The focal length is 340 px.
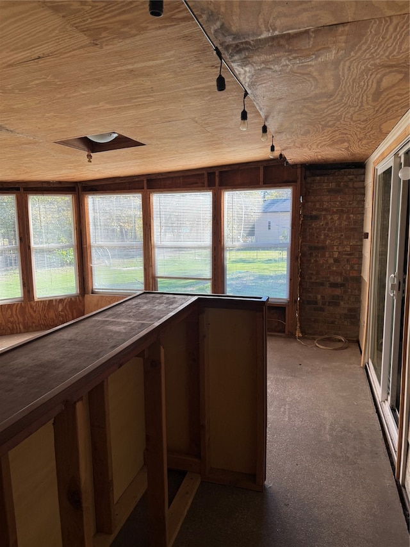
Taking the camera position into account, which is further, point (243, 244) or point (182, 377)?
point (243, 244)

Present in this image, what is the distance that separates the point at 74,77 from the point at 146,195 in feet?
12.3

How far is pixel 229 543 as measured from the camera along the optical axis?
1.74 meters

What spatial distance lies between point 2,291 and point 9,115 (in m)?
3.94

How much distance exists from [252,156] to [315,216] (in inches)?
47.7

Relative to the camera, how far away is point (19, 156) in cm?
363

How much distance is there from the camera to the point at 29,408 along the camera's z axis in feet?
2.91

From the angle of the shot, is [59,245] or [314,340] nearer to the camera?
[314,340]

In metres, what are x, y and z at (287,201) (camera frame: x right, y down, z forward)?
(1.19, -1.03, 4.86)

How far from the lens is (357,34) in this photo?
51.8 inches

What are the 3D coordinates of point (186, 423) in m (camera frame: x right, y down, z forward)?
(-0.12, 0.98, 2.22)

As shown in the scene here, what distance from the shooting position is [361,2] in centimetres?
111

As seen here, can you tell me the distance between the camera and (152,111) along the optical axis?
2416mm

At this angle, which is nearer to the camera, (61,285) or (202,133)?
(202,133)

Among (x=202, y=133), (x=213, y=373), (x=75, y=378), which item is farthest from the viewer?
(x=202, y=133)

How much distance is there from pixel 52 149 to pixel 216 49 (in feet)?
7.99

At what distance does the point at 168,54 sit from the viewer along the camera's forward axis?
1612 millimetres

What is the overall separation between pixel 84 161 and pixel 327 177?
3193 mm

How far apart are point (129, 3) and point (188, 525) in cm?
243

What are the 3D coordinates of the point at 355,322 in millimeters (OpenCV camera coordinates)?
(2091, 678, 4723)

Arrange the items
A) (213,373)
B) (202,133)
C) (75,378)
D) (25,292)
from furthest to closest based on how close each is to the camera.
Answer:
(25,292) > (202,133) > (213,373) > (75,378)

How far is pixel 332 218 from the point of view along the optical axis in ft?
15.4

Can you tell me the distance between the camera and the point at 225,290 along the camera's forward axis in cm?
529
